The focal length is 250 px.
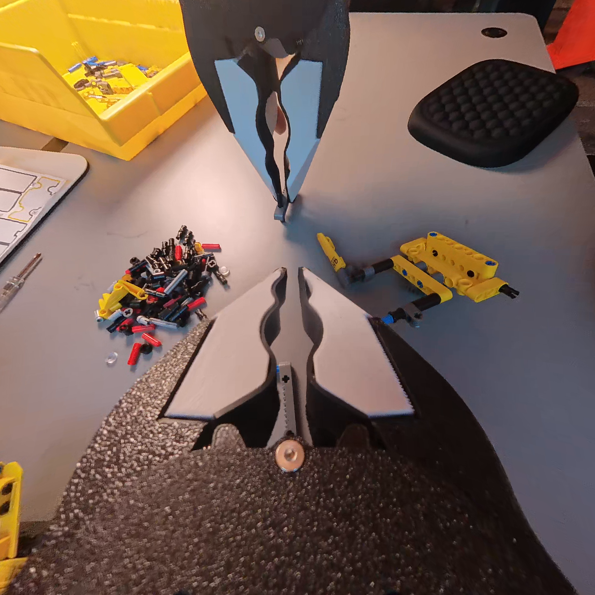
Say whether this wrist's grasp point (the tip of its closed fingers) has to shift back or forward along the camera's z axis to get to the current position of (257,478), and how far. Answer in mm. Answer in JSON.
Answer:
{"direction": "back", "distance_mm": 104}

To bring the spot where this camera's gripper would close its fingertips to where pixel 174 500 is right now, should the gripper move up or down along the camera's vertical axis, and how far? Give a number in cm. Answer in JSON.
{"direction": "down", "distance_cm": 5.1}

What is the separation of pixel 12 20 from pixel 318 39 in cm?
50.6

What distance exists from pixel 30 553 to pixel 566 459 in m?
0.282

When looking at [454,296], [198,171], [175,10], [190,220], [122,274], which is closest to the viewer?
[454,296]

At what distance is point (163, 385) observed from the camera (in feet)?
0.232

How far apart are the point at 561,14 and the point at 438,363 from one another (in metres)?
3.412

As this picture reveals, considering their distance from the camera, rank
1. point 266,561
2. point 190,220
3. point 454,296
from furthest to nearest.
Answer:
point 190,220
point 454,296
point 266,561

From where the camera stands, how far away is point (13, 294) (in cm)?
21.5

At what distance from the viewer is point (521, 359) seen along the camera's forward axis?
0.549 feet

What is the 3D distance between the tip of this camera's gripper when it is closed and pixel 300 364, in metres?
0.065

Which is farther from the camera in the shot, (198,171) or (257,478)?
(198,171)

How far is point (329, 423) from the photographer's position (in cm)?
7.4

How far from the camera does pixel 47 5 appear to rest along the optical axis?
0.360 metres

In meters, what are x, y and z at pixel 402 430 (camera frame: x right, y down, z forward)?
(0.026, 0.033, 0.061)

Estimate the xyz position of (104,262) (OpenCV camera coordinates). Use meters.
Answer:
(-0.175, -0.032, 0.227)

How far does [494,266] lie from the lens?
5.94 inches

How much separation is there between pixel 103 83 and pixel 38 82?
0.479ft

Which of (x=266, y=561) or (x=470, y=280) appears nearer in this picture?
(x=266, y=561)

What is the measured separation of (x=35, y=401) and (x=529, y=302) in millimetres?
361

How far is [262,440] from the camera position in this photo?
15.3cm

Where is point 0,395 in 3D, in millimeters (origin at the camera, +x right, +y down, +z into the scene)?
(-210, 69, 177)

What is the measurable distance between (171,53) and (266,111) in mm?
312

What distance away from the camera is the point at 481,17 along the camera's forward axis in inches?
16.03

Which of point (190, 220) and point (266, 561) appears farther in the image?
point (190, 220)

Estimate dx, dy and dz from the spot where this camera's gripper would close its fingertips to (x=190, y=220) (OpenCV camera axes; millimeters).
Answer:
(-105, -61, 91)

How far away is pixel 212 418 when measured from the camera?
6.3 cm
